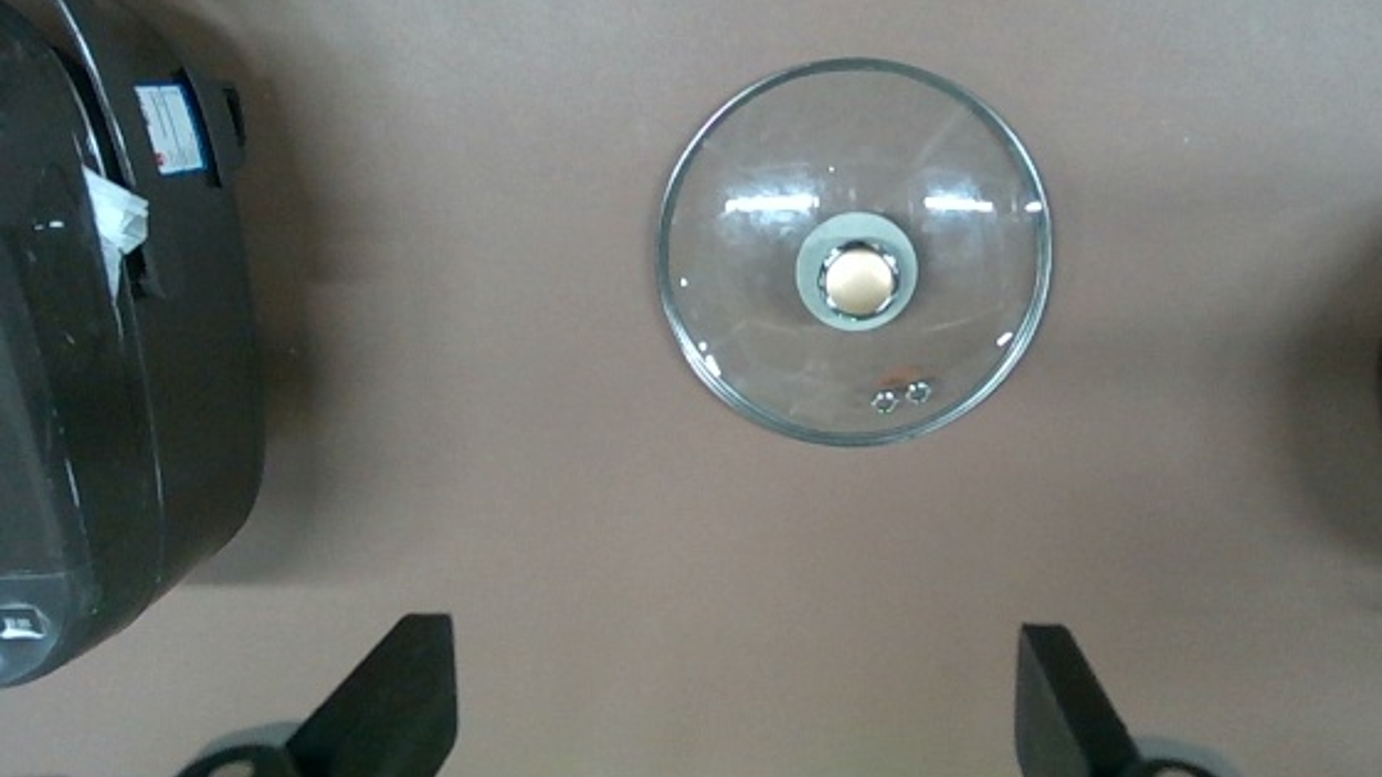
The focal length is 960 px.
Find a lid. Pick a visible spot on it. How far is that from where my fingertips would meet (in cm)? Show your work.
Where the fingertips would meet: at (737, 675), depth ≈ 16.4 cm
Lid: at (857, 223), depth ≈ 55.2 cm
Forward = object depth − fingertip depth = 55.2 − 16.4 = 38.8 cm
Right of the fingertips ≈ 4.5 cm
Down from the fingertips ≈ -11.5 cm
Straight-line distance = √(forward² + right² + down²) = √(38.8² + 4.5² + (-11.5)²) = 40.7 cm
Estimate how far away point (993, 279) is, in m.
0.591
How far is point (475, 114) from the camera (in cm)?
57.1
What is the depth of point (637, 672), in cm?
66.1
